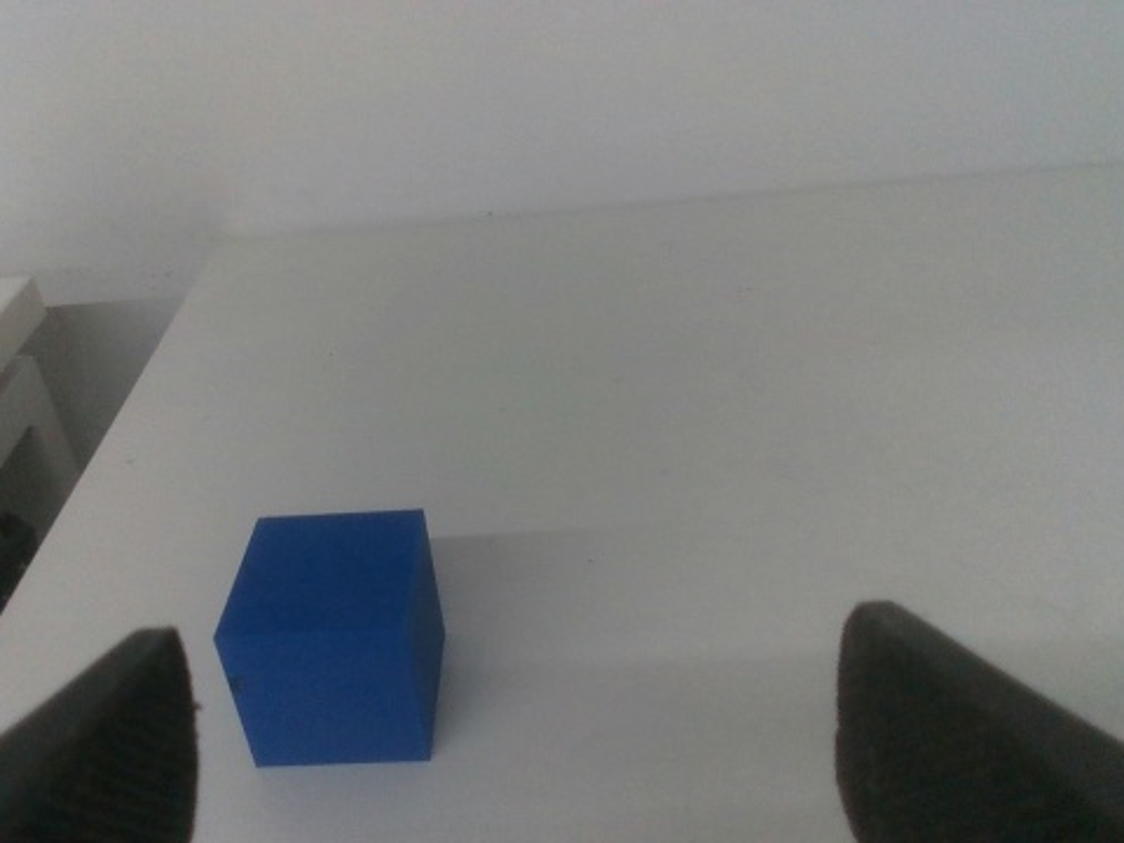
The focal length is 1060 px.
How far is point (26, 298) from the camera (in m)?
0.57
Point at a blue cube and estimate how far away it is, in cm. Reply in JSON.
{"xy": [333, 628], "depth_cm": 25.1}
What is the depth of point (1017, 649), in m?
0.30
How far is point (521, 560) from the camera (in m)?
0.35
